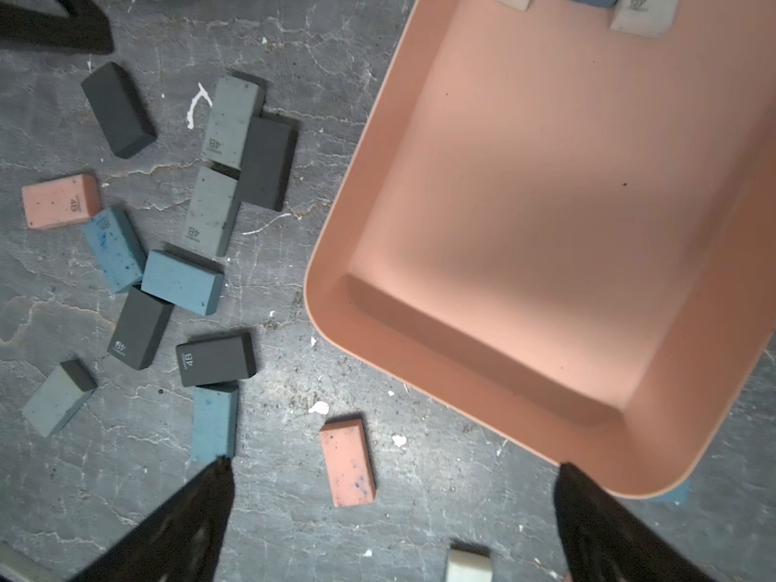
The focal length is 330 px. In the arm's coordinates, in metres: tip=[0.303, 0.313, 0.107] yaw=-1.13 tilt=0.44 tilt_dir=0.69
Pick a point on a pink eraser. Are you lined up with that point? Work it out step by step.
Pink eraser: pixel (60, 202)
Going straight down, the gripper lands at: (419, 377)
Offset right in the image ≈ -0.220 m
Offset up in the image ≈ 0.095 m
Image right, in the arm's axes = (cos(yaw), sin(yaw)) = (cos(-1.13), sin(-1.13)) = (0.427, -0.904)
Image up, in the arm's axes = (-sin(yaw), cos(yaw)) = (0.904, 0.427)
Move = offset right * image right + offset up * image up = -0.220 * (0.427, -0.904) + 0.095 * (0.904, 0.427) = (-0.008, 0.239) m
Goal = tip + move = (0.303, 0.313) + (-0.008, 0.239) = (0.295, 0.552) m
Length of the move = sqrt((-0.008)^2 + 0.239^2) = 0.239 m
Lined up (within 0.02 m)? 0.239 >= 0.02, so no
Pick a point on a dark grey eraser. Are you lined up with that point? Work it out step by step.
Dark grey eraser: pixel (109, 88)
Going straight down, the gripper lands at: (419, 377)
Offset right in the image ≈ -0.182 m
Offset up in the image ≈ 0.156 m
Image right, in the arm's axes = (cos(yaw), sin(yaw)) = (cos(-1.13), sin(-1.13)) = (0.427, -0.904)
Image up, in the arm's axes = (-sin(yaw), cos(yaw)) = (0.904, 0.427)
Move = offset right * image right + offset up * image up = -0.182 * (0.427, -0.904) + 0.156 * (0.904, 0.427) = (0.063, 0.231) m
Goal = tip + move = (0.303, 0.313) + (0.063, 0.231) = (0.366, 0.544) m
Length of the move = sqrt(0.063^2 + 0.231^2) = 0.239 m
Lined up (within 0.02 m)? 0.239 >= 0.02, so no
